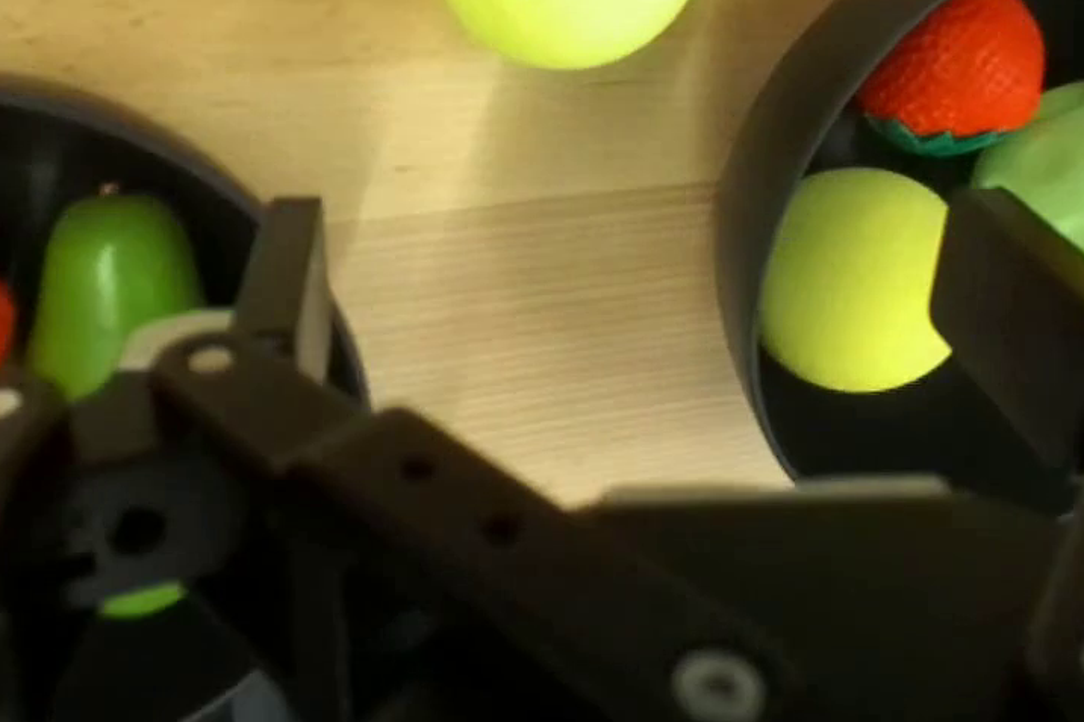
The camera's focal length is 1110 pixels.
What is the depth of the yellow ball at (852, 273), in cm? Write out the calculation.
True size ≈ 5.8 cm
Edge pixels: (850, 168), (855, 392)
Size in the image = √((855 − 850)² + (392 − 168)²) = 224 px
Depth = focal length × true size ÷ size in the image = 1110 × 5.8 ÷ 224 = 28.7 cm
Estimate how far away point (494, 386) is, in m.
0.321
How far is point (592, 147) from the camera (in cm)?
29.8
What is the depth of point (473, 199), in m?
0.296
